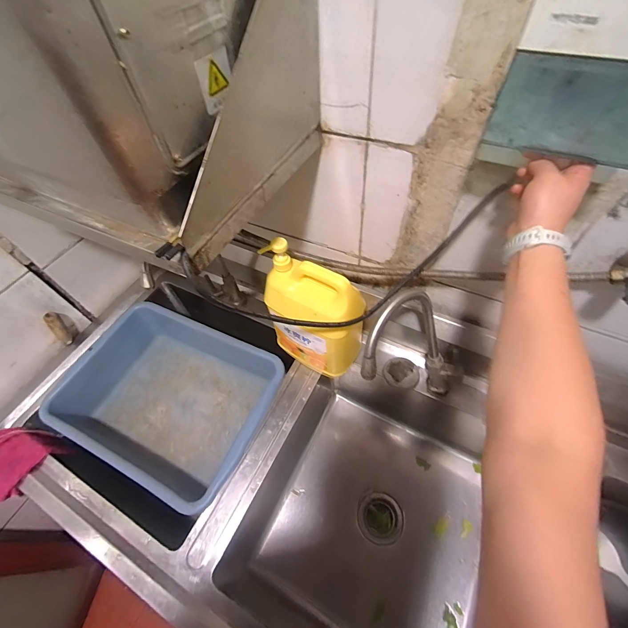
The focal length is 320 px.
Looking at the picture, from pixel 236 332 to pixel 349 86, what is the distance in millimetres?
853

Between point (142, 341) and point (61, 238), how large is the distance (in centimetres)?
34.5

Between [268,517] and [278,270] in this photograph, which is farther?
[268,517]

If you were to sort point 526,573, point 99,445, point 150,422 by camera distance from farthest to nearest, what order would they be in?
1. point 150,422
2. point 99,445
3. point 526,573

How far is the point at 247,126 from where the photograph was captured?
0.36 meters

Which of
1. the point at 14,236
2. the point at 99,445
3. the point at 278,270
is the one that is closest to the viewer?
the point at 278,270

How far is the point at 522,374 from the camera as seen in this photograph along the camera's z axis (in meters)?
0.28

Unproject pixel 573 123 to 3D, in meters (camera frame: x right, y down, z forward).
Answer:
(0.255, -0.187, 0.314)

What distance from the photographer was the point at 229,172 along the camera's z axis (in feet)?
1.18

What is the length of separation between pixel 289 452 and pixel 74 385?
1.912ft

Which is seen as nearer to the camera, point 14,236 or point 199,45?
point 199,45

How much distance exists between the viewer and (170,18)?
25.8 centimetres

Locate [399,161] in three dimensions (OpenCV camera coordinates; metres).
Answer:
(0.141, -0.250, 0.525)

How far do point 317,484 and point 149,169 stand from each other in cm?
86.5

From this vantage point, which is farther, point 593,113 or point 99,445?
point 99,445

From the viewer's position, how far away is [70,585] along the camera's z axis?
1.09 meters

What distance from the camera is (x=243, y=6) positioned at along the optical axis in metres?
0.32

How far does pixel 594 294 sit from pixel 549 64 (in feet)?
1.18

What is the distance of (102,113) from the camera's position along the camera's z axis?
0.25m

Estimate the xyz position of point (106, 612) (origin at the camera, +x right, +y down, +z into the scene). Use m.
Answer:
(-0.745, 1.070, 1.145)

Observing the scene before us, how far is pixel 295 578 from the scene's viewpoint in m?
0.78

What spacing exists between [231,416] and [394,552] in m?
0.52

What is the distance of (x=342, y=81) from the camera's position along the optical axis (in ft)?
1.45
